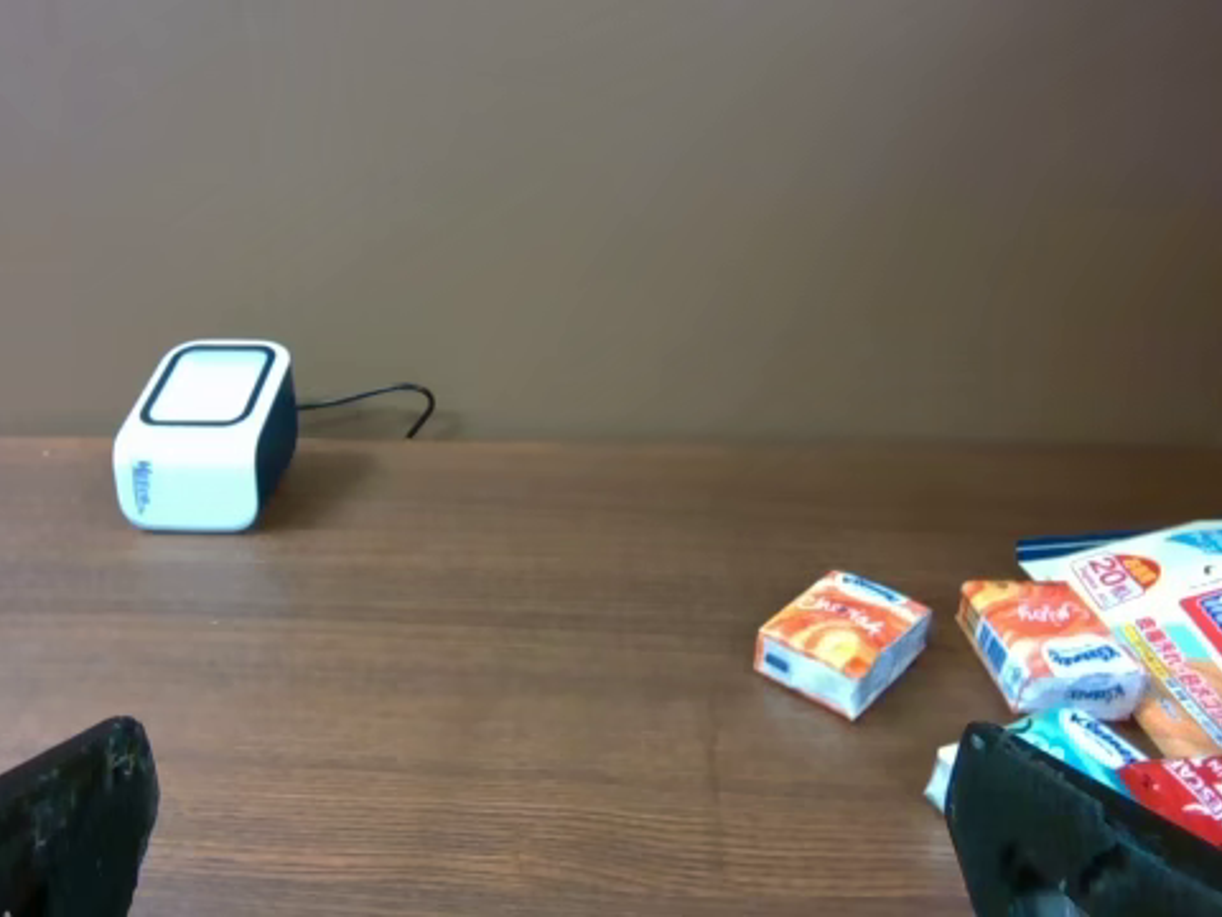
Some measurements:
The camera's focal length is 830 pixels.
Suppose the scanner and the large pale packet seen at (1220, 599) swapped positions. From the camera's view, which side of the scanner would the large pale packet seen at (1220, 599) sit on, left or right?
A) right B) left

B)

For a viewer looking at a mirror reflection of this photo, which item sits on the right-hand side, the large pale packet seen at (1220, 599) or the scanner?
A) the large pale packet B) the scanner

B)

